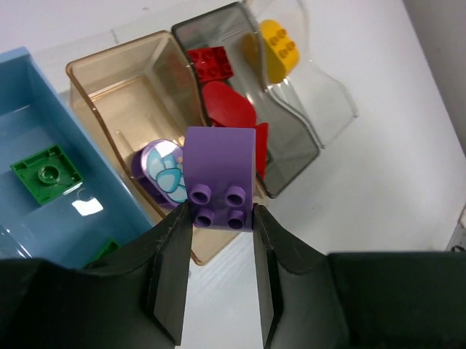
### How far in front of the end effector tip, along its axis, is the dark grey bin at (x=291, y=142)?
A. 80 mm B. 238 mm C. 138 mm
C. 138 mm

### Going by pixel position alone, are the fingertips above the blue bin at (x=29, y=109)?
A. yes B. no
B. no

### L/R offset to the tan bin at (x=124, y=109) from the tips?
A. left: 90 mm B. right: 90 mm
A. left: 90 mm

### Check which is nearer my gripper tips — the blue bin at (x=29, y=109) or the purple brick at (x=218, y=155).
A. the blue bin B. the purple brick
B. the purple brick

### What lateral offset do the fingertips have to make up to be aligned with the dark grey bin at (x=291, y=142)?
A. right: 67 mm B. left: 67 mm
A. right: 67 mm

